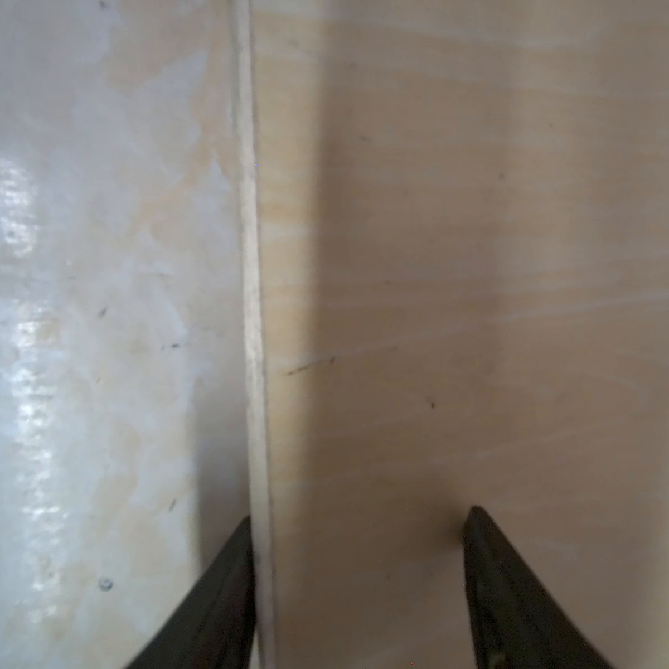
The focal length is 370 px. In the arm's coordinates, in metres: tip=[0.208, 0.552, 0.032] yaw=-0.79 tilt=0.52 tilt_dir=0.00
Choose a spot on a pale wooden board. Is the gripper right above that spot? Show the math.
Pale wooden board: at (575, 196)
Spot straight below the gripper: (356, 542)
Offset right in the image ≈ 0.055 m
Offset up in the image ≈ 0.083 m
Image right, in the arm's axes = (cos(yaw), sin(yaw)) = (cos(-0.79), sin(-0.79)) = (0.704, -0.710)
Image up, in the arm's axes = (-sin(yaw), cos(yaw)) = (0.710, 0.704)
Move = offset right × image right + offset up × image up = 0.055 × (0.704, -0.710) + 0.083 × (0.710, 0.704) = (0.098, 0.019) m
Goal = tip + move = (0.208, 0.552) + (0.098, 0.019) = (0.306, 0.571) m
Distance to move = √(0.098² + 0.019²) = 0.100 m
Lined up (within 0.02 m)? 0.100 ≥ 0.02, so no
